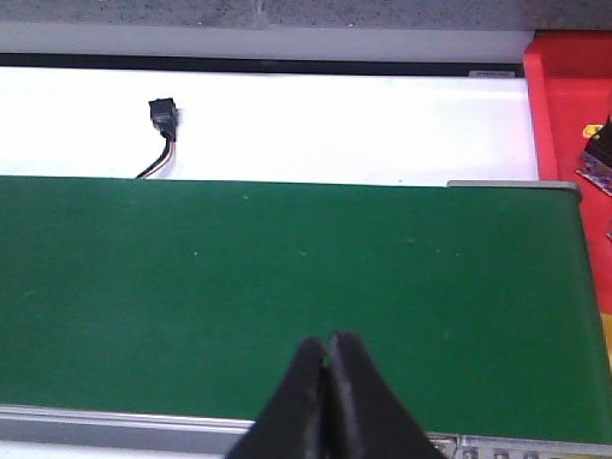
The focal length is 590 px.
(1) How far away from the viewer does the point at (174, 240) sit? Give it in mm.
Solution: 356
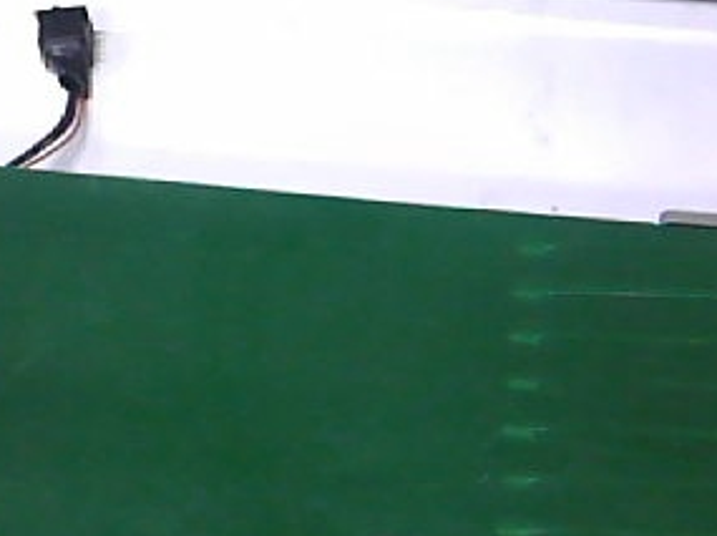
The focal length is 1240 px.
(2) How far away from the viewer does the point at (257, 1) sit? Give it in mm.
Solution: 523
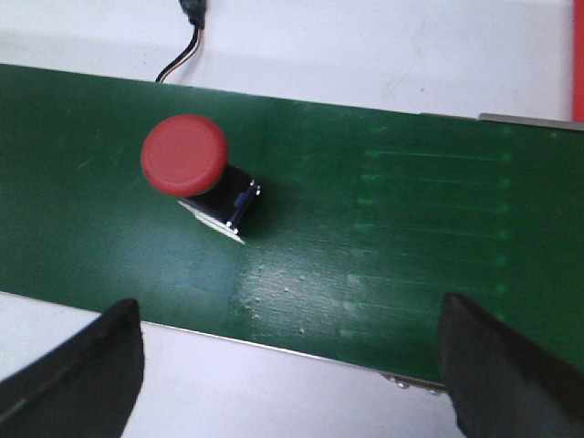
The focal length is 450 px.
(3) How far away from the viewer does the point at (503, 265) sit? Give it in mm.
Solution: 238
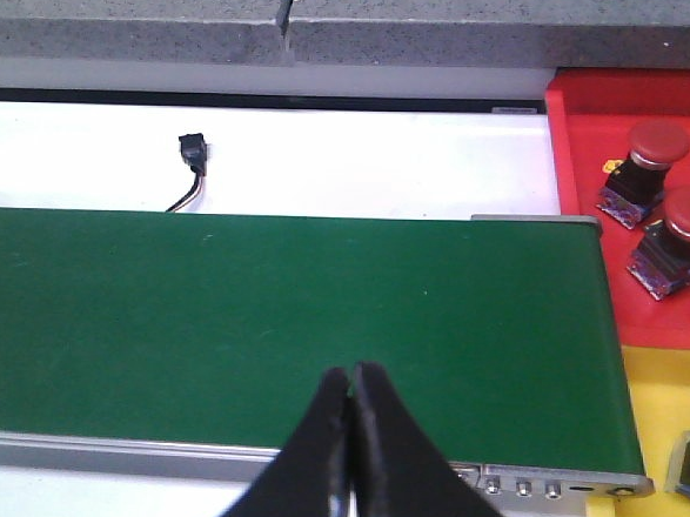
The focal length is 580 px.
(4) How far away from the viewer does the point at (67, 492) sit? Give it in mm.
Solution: 353
